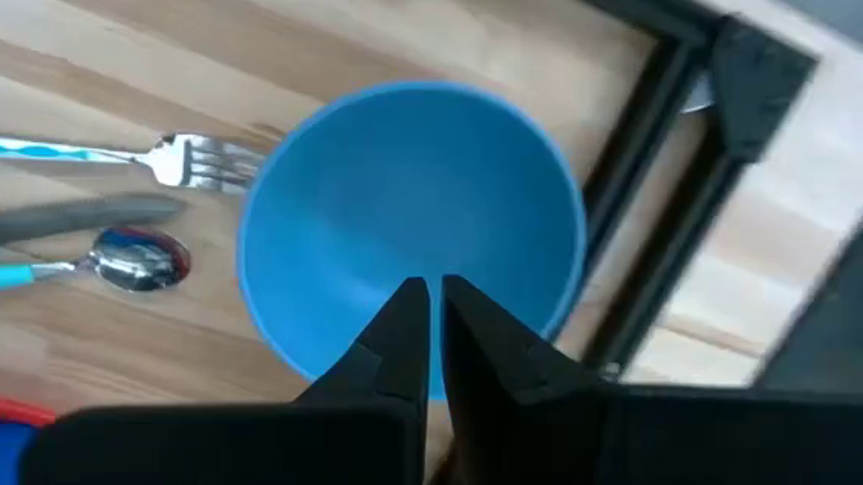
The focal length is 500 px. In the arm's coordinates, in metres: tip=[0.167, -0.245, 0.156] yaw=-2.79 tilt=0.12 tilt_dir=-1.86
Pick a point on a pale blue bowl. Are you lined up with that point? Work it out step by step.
Pale blue bowl: at (415, 185)
Spot straight below the gripper: (380, 166)
Error right in the image ≈ 0.019 m
Error up in the image ≈ -0.011 m
Image right, in the arm's axes = (cos(yaw), sin(yaw)) = (cos(-2.79), sin(-2.79)) = (-0.939, -0.344)
Image up, in the arm's axes = (-sin(yaw), cos(yaw)) = (0.344, -0.939)
Move = error right * image right + error up * image up = 0.019 * (-0.939, -0.344) + (-0.011) * (0.344, -0.939) = (-0.022, 0.004) m
Target = tip + move = (0.167, -0.245) + (-0.022, 0.004) = (0.145, -0.241) m
Distance to move = sqrt((-0.022)^2 + 0.004^2) = 0.022 m
Lined up (within 0.02 m)? 0.022 >= 0.02, so no
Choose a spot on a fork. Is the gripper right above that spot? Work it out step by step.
Fork: at (195, 161)
Spot straight below the gripper: (380, 166)
Error right in the image ≈ -0.097 m
Error up in the image ≈ 0.003 m
Image right, in the arm's axes = (cos(yaw), sin(yaw)) = (cos(-2.79), sin(-2.79)) = (-0.939, -0.344)
Image up, in the arm's axes = (-sin(yaw), cos(yaw)) = (0.344, -0.939)
Move = error right * image right + error up * image up = -0.097 * (-0.939, -0.344) + 0.003 * (0.344, -0.939) = (0.092, 0.031) m
Target = tip + move = (0.167, -0.245) + (0.092, 0.031) = (0.259, -0.214) m
Distance to move = sqrt(0.092^2 + 0.031^2) = 0.097 m
Lined up (within 0.02 m)? 0.097 >= 0.02, so no
